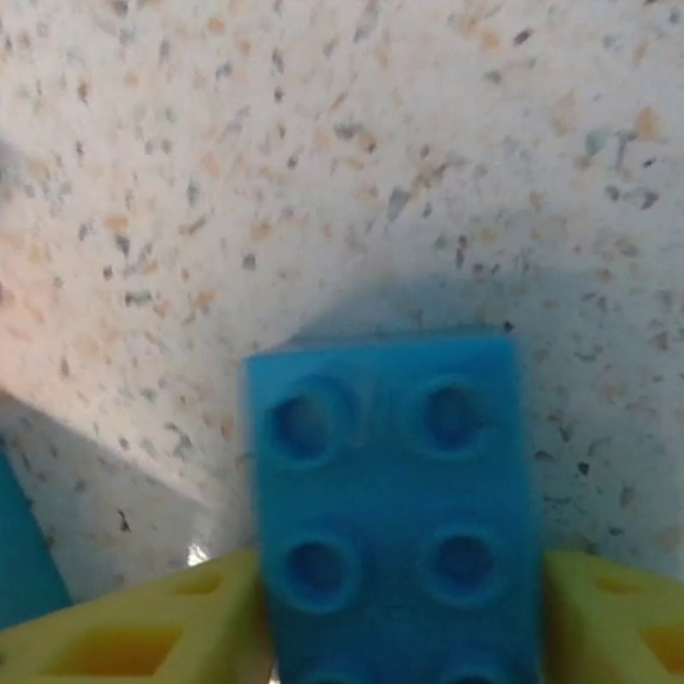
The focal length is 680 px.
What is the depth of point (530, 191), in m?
0.09
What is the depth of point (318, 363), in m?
0.07
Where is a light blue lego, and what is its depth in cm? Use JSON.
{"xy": [397, 507], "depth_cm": 7.5}
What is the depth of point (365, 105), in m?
0.09
